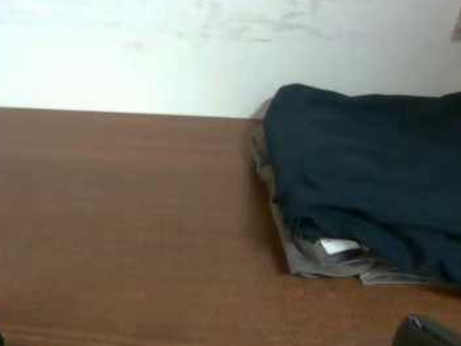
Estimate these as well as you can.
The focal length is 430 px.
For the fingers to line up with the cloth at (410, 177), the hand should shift 19.3 cm to the right.
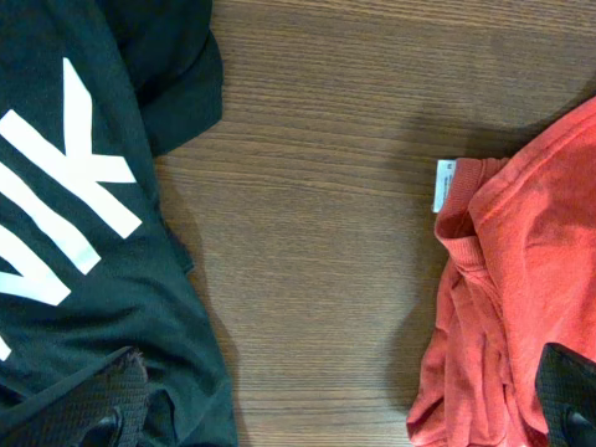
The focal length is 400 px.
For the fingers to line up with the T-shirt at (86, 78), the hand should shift 13.4 cm to the left.
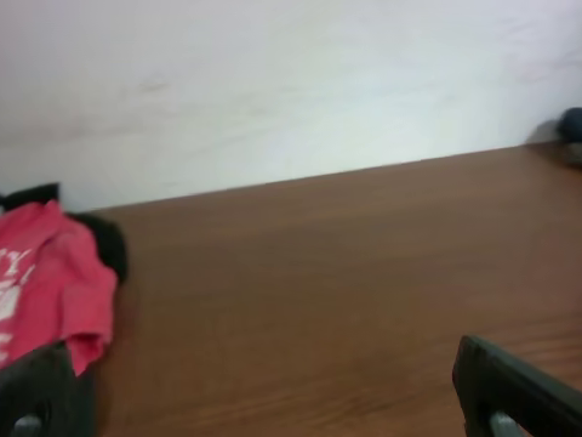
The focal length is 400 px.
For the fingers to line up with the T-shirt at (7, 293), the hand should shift 24.2 cm to the left.
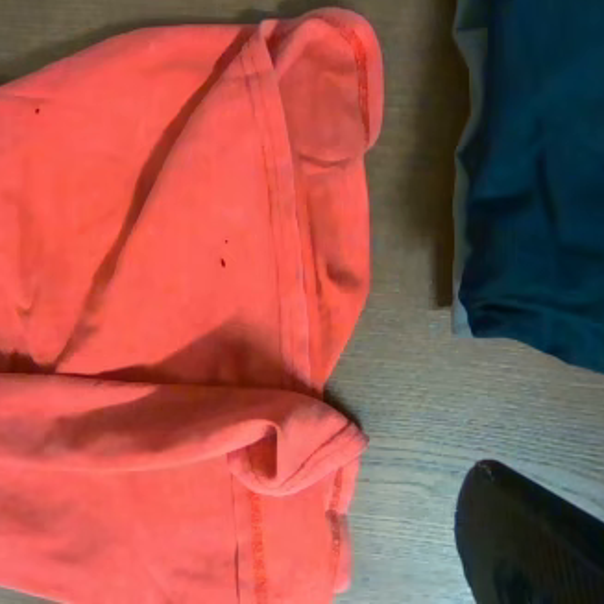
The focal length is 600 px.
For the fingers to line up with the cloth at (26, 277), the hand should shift 10.5 cm to the left.
